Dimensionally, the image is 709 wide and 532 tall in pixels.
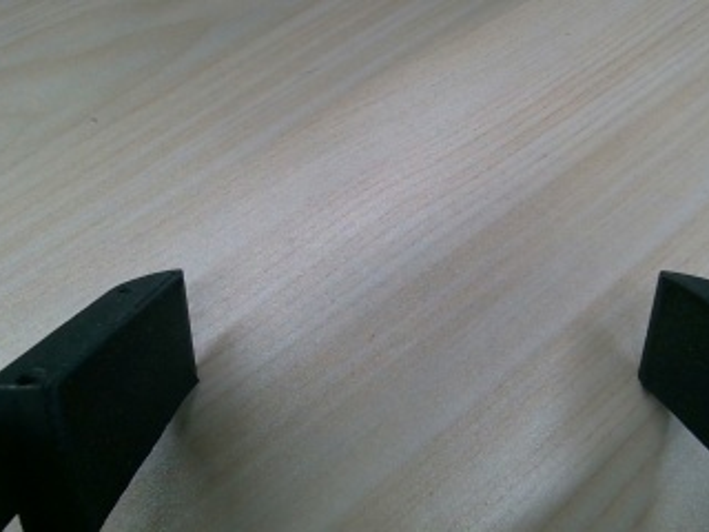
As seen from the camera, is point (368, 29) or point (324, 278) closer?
point (324, 278)

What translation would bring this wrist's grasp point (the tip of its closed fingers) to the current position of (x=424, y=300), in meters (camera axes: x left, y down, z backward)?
(-0.008, 0.003, -0.037)

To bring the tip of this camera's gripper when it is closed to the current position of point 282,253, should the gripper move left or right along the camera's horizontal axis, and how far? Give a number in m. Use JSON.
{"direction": "left", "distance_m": 0.037}

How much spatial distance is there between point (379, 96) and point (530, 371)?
11.4 centimetres

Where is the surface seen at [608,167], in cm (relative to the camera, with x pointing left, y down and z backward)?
(-9.0, -3.5, -16.7)

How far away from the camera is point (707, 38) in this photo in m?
0.20

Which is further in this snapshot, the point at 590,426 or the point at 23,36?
the point at 23,36

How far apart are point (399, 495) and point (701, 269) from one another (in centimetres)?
11.7

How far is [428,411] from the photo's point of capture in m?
0.13

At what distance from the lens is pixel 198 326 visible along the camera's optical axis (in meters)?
0.15

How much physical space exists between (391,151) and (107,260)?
10.2 centimetres

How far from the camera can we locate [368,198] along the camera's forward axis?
0.17 metres

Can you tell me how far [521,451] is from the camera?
126 millimetres

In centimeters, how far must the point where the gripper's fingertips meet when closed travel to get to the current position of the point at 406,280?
4.0

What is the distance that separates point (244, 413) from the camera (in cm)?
13.4

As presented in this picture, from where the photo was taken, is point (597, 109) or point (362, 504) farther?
point (597, 109)

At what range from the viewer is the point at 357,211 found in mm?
162

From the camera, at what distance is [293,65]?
0.20 m

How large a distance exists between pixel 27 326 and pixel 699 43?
0.27 meters

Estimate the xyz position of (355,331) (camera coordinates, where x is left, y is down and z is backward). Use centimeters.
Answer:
(0.0, 2.0, -14.6)

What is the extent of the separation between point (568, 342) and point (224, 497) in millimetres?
104

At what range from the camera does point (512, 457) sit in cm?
12.6

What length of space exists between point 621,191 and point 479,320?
7.1 centimetres

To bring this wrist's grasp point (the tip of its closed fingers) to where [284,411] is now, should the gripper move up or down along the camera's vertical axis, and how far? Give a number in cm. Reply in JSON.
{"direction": "down", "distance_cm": 3.3}

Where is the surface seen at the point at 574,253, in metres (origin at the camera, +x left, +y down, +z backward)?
(-0.071, -0.004, -0.152)
